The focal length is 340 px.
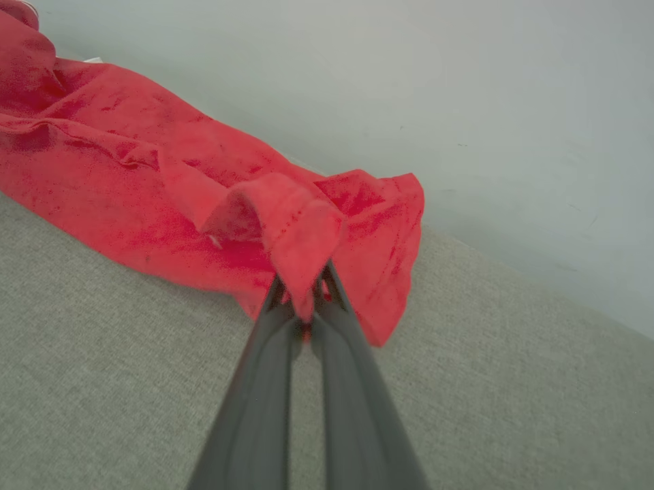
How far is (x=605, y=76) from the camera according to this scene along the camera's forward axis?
0.289 m

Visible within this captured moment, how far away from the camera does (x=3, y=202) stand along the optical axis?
0.196 m

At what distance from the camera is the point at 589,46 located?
27.9 centimetres

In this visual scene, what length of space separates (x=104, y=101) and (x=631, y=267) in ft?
1.814

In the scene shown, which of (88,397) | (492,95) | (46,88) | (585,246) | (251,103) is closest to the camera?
(88,397)

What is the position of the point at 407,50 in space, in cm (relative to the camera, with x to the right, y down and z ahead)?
(8.1, -19.8, 34.1)

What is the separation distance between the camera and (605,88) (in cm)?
29.4

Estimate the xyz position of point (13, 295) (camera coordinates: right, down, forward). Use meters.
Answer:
(-0.170, 0.028, 0.165)

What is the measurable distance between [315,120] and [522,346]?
1.153 feet

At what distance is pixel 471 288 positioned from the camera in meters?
0.247

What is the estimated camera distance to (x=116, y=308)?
174 millimetres

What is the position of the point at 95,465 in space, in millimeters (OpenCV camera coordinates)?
(-100, 96, 134)

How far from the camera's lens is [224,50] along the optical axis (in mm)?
432

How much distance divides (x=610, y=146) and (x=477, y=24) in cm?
17.1

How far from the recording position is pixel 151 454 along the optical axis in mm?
141

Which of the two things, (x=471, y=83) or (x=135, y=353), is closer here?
(x=135, y=353)

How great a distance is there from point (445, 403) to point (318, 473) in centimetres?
7.9

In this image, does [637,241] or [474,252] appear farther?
[637,241]

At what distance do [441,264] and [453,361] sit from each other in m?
0.075

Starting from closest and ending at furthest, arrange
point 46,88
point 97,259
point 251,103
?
point 97,259 → point 46,88 → point 251,103

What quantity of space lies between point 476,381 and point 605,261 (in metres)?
0.318

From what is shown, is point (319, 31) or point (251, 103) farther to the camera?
point (251, 103)

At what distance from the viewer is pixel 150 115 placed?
0.232 metres
